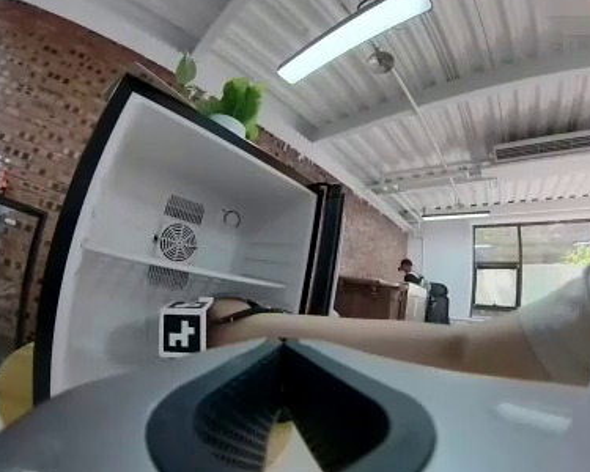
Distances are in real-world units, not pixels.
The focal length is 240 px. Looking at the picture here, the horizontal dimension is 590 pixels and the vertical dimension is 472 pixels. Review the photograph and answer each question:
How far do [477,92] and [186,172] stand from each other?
2.38 metres

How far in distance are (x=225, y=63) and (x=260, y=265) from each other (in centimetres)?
237.5

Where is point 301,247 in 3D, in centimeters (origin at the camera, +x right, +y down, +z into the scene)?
(1.3, 2.3, 47.2)

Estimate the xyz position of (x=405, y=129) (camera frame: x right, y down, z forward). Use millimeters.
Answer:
(1315, -1237, 2558)

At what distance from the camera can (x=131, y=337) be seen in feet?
1.30

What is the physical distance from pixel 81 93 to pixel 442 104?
2.99m

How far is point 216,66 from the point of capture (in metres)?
1.93

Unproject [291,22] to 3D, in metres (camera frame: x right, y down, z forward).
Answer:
(0.006, -1.711, 1.517)

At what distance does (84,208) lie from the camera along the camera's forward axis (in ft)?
0.66

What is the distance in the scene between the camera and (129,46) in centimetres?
135.8

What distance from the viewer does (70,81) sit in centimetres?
109.4

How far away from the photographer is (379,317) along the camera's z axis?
133.4 cm

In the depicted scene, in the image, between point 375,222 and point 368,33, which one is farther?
point 375,222

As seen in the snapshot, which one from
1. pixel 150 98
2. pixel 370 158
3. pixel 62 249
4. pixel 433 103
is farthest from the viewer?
pixel 370 158

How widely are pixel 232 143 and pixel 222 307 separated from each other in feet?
0.84

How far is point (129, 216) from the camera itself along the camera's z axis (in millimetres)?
404

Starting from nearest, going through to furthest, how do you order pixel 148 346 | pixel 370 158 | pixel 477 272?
1. pixel 148 346
2. pixel 370 158
3. pixel 477 272

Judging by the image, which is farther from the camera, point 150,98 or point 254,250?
point 254,250

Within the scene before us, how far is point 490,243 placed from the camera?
3.77 metres

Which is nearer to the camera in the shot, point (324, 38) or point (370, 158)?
point (324, 38)

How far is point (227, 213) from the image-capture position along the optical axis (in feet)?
1.86

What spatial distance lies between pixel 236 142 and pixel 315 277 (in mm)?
282

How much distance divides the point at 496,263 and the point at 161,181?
508.6 cm
